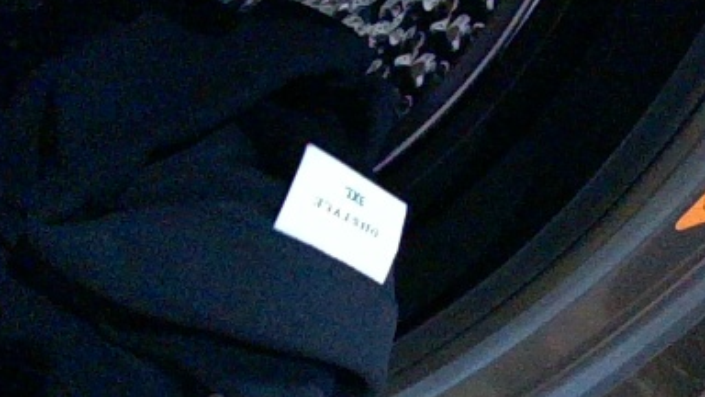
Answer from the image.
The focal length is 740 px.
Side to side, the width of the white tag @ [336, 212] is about 3.7 centimeters.
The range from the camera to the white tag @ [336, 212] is 21.2 centimeters.
